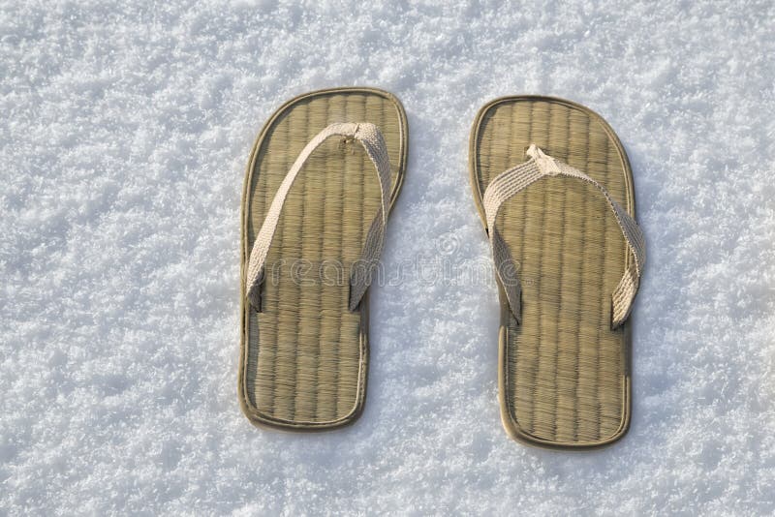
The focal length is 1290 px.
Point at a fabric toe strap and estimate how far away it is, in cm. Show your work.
Location: (375, 228)
Opposite edges: (259, 310), (381, 132)
Size in pixels = sqrt((381 - 259)^2 + (310 - 132)^2) = 216 px
Real size ≈ 15.9 cm
Distance = focal length * real size / size in pixels = 1290 * 15.9 / 216 = 95.0 cm
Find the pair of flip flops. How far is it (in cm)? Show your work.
Location: (526, 230)
Opposite edges: (244, 242), (639, 277)
Size in pixels = sqrt((639 - 244)^2 + (277 - 242)^2) = 397 px
Real size ≈ 30.3 cm
Distance = focal length * real size / size in pixels = 1290 * 30.3 / 397 = 98.5 cm
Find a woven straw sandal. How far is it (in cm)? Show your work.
Location: (559, 267)
Opposite edges: (542, 99), (576, 447)
Size in pixels = sqrt((576 - 542)^2 + (447 - 99)^2) = 350 px
Real size ≈ 26.8 cm
Distance = focal length * real size / size in pixels = 1290 * 26.8 / 350 = 98.8 cm
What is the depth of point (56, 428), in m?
0.967
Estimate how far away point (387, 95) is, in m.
1.013
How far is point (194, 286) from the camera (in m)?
0.989
